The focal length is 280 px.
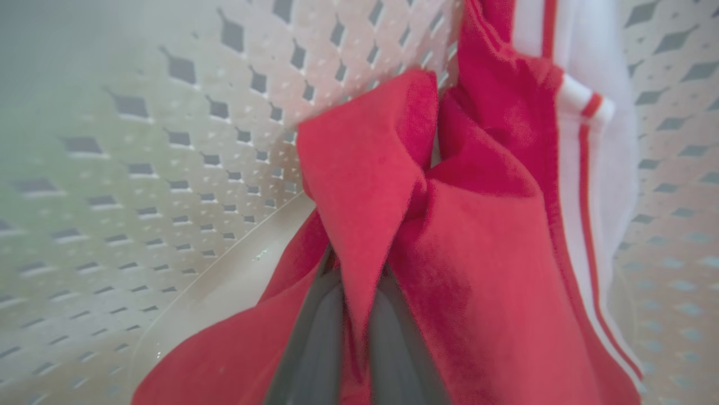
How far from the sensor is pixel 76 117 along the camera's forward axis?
0.215ft

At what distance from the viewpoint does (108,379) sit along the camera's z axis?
126mm

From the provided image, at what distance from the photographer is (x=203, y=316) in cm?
14.9

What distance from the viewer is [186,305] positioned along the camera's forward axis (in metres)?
0.148

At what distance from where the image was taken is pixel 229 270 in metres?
0.152

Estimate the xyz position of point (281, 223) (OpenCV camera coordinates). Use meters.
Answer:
(-0.044, 0.016, 0.153)

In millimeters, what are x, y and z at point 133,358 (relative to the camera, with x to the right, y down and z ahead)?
(-119, 86, 136)

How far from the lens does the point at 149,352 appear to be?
14.1cm

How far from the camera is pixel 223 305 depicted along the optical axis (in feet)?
0.491

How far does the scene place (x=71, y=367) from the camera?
111 mm

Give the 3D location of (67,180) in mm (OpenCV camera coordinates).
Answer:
(-88, -4, 78)

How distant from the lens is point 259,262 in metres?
0.153
